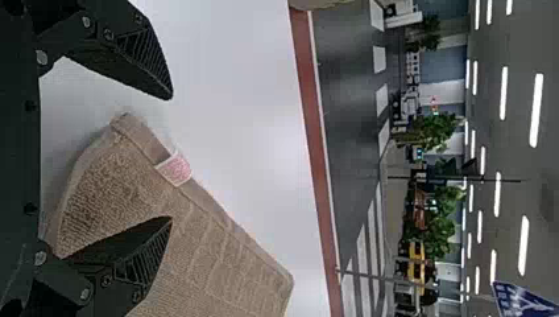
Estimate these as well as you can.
- depth to the point at column 496, row 153: 7.71 meters.
- depth to the point at column 359, row 45: 4.74 meters.
- depth to the point at column 332, row 110: 3.39 meters.
- depth to the point at column 460, row 93: 13.14 meters.
- depth to the point at column 430, row 77: 13.50 meters.
- depth to the point at column 528, row 182: 5.33 meters.
- sensor-to-point at column 298, row 32 distance: 2.50 meters.
